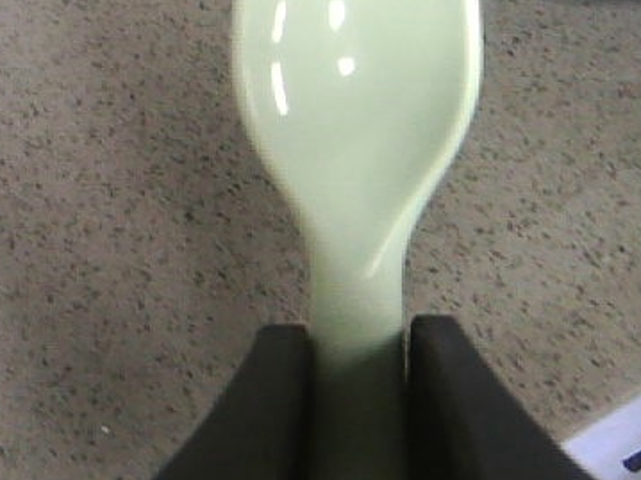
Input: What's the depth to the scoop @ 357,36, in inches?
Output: 4.4
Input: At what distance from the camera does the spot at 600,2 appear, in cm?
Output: 31.8
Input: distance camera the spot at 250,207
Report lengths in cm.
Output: 31.2
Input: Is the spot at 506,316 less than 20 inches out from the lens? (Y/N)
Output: Y
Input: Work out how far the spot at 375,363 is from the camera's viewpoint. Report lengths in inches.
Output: 4.2
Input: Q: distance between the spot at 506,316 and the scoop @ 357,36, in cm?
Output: 19.0
